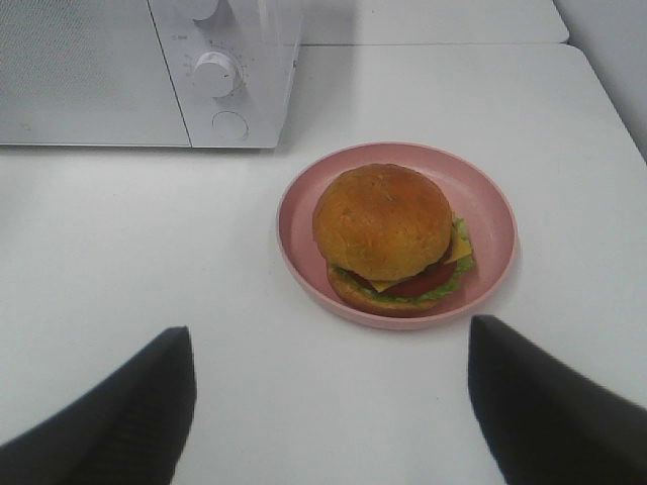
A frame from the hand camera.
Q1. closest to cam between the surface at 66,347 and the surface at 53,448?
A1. surface at 53,448

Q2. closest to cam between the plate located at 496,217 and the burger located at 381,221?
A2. burger

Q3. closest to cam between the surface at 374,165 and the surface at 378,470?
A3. surface at 378,470

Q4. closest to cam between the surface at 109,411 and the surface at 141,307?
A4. surface at 109,411

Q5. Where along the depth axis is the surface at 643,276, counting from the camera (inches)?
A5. 17.1

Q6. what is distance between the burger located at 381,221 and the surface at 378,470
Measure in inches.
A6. 6.5

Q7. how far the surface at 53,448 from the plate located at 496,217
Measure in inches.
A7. 16.9

